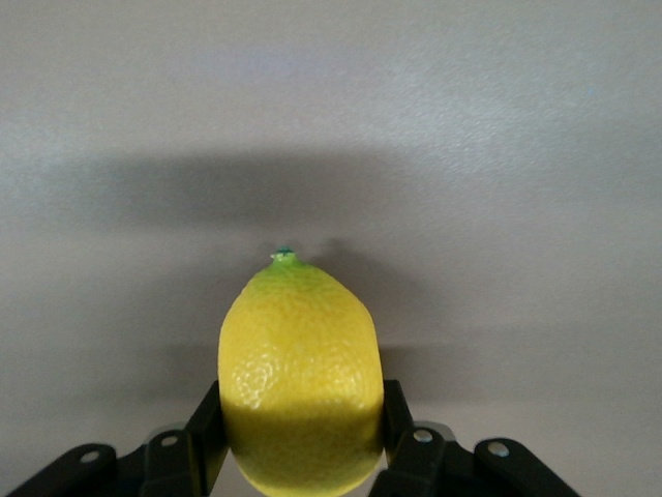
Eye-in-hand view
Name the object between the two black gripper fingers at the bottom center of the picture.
A yellow lemon
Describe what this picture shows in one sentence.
A yellow lemon with a greenish tip is held between the black fingers of a gripper in front of a plain grey surface.
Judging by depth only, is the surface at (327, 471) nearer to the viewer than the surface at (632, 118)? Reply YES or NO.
YES
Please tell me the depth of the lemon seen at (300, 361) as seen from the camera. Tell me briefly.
I'd estimate 0.127 m.
